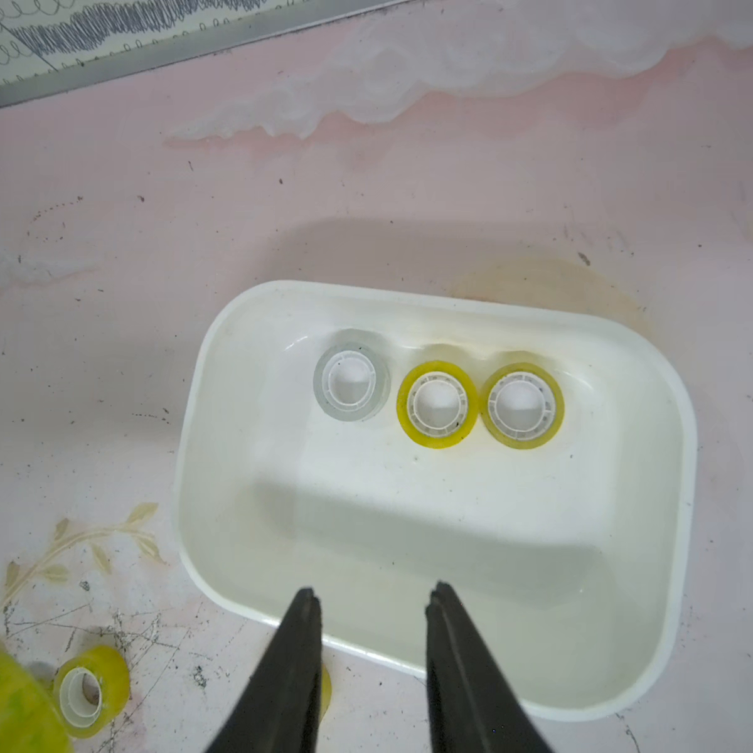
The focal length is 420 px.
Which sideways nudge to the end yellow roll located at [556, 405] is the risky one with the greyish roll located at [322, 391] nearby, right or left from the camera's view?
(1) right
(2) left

(2) left

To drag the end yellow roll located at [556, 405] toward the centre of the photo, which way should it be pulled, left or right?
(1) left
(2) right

(1) left

